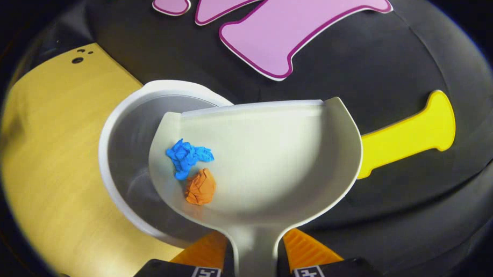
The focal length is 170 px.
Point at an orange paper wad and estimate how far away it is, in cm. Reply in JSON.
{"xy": [200, 187], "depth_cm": 14.4}
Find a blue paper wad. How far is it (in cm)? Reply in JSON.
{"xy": [188, 157], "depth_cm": 15.4}
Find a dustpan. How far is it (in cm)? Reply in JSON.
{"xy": [275, 162], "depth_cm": 15.7}
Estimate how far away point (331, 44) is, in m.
0.20
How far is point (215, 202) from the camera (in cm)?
14.7
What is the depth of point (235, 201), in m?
0.15
